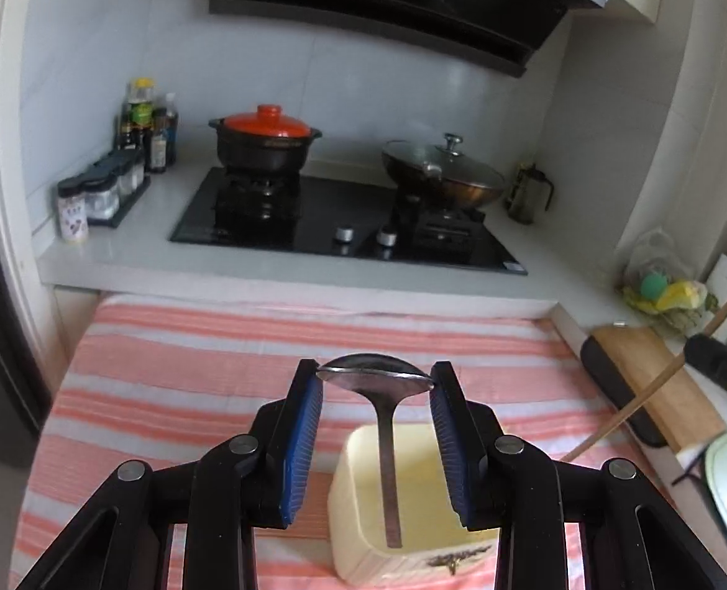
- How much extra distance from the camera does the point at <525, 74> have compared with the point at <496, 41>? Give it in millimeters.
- 155 mm
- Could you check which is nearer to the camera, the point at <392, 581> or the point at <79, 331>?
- the point at <392, 581>
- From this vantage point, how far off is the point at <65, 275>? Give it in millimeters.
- 521 mm
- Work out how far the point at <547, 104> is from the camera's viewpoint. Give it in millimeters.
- 1062 mm
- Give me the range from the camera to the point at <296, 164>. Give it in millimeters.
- 780 mm
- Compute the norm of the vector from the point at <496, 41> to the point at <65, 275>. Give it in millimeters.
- 1154 mm
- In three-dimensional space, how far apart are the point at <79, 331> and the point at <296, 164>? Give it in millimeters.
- 570 mm
